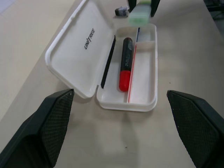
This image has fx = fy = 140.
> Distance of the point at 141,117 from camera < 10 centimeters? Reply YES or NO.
NO.
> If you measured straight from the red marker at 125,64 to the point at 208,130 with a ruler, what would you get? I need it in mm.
approx 188 millimeters
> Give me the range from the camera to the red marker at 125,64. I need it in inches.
9.4 inches, roughly.
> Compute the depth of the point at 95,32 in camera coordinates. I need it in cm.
About 25.0 centimeters.
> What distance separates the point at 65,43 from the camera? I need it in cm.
It's about 18.2 centimeters away.
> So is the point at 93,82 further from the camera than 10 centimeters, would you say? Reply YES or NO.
YES.
